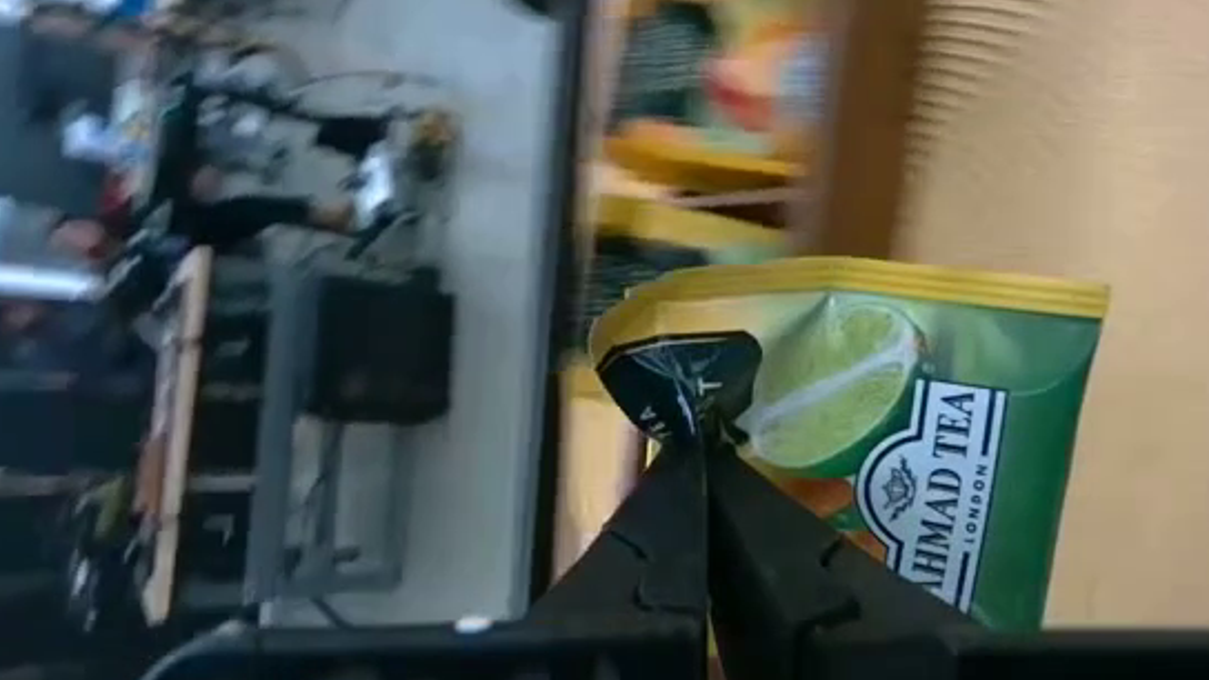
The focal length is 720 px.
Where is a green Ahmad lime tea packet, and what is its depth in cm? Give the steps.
Pixel: (887, 376)
Opposite edges: (595, 361), (1069, 460)
Size in pixels = sqrt((1069 - 595)^2 + (460 - 361)^2) = 484 px
Physical size: about 7.2 cm
Depth = focal length * physical size / size in pixels = 720 * 7.2 / 484 = 10.7 cm
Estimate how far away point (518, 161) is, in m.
2.33
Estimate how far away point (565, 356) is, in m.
0.40
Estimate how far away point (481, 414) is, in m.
2.33
